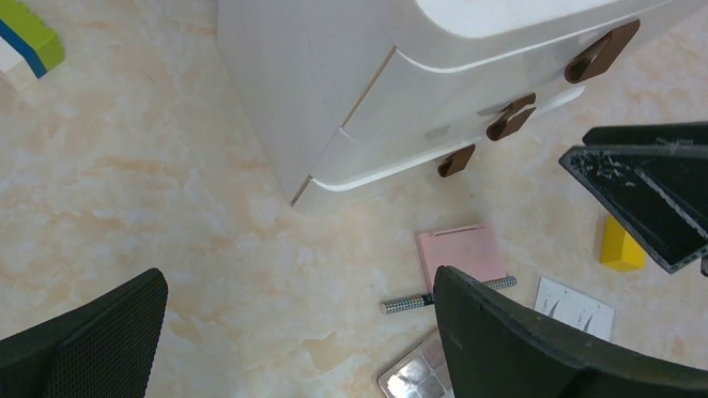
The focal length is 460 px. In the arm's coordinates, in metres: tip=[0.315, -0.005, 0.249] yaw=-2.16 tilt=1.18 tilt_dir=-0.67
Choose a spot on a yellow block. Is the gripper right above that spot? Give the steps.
Yellow block: at (624, 256)
Spot straight below the gripper: (242, 328)
Gap right in the image ~ 0.348 m
Gap up in the image ~ 0.068 m
Image right, in the arm's axes = (cos(yaw), sin(yaw)) = (cos(-2.16), sin(-2.16)) = (-0.556, -0.831)
Image up, in the arm's axes = (-sin(yaw), cos(yaw)) = (0.831, -0.556)
Move = gap right * image right + gap up * image up = 0.348 * (-0.556, -0.831) + 0.068 * (0.831, -0.556) = (-0.137, -0.327) m
Target = tip + move = (0.315, -0.005) + (-0.137, -0.327) = (0.178, -0.332) m
Length of the move = sqrt((-0.137)**2 + (-0.327)**2) = 0.355 m
Lined up (within 0.02 m)? 0.355 >= 0.02, so no
